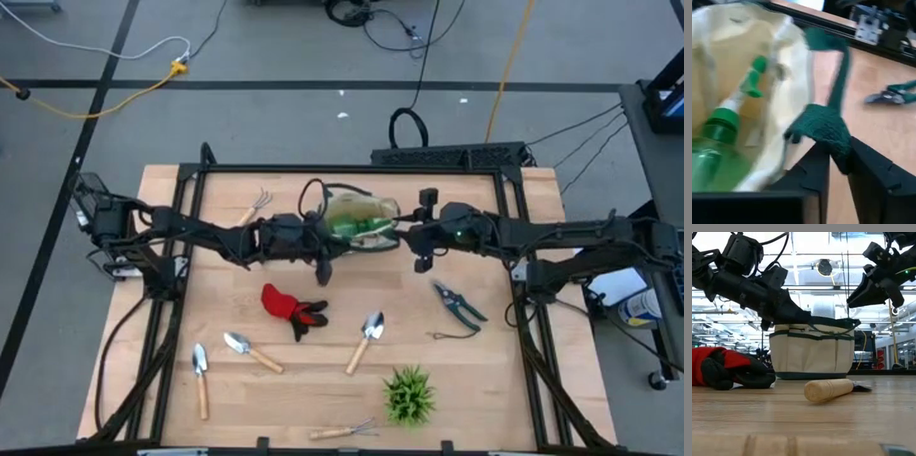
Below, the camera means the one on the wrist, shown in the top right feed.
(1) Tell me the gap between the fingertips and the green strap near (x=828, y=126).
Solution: The green strap near (x=828, y=126) is 0.8 inches away.
